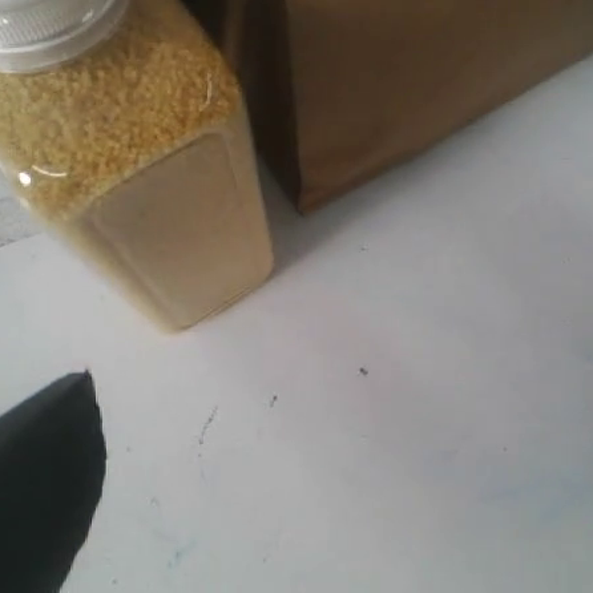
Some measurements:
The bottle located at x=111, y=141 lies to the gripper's left.
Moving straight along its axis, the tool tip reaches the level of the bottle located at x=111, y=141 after 36 mm.
